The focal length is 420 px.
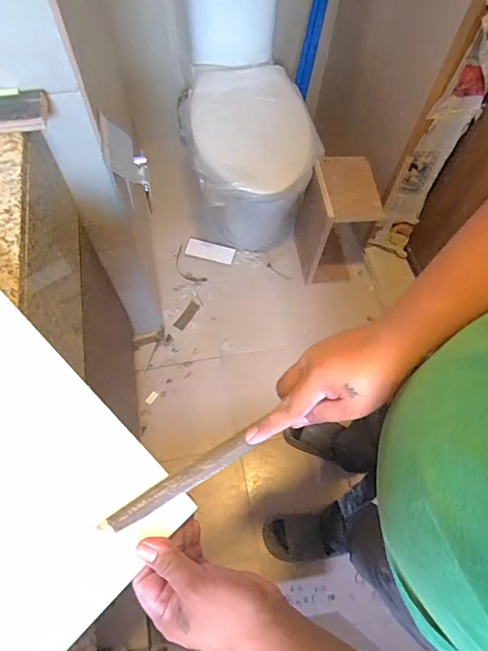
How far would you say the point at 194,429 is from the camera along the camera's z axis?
134.8 centimetres

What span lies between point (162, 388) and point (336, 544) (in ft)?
2.261

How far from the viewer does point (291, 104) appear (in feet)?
4.464

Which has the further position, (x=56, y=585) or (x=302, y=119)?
(x=302, y=119)

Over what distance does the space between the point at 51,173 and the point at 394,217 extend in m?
1.028

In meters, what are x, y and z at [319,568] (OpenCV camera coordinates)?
(0.206, 0.663, 1.137)

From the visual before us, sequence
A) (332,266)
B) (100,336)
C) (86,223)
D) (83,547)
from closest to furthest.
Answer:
(83,547)
(86,223)
(100,336)
(332,266)

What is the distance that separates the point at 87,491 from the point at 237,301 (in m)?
1.171

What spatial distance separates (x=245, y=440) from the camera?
1.263ft

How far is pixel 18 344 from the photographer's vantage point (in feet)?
1.428

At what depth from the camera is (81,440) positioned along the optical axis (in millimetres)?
400

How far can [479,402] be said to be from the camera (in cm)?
25.5

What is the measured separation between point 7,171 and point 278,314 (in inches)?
41.73

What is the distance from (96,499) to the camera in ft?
1.269

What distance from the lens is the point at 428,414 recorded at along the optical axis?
29.8 centimetres

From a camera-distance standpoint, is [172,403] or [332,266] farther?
[332,266]

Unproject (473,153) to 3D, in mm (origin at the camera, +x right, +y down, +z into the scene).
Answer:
(634, -474, 1150)

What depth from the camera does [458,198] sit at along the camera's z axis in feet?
4.172

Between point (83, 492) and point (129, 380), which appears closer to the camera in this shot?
point (83, 492)

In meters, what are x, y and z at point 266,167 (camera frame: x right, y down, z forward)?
(0.067, -0.480, 1.268)

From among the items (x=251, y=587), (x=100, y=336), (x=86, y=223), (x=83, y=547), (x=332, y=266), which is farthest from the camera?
(x=332, y=266)

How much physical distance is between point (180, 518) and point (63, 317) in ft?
1.321

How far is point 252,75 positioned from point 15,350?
4.194 ft
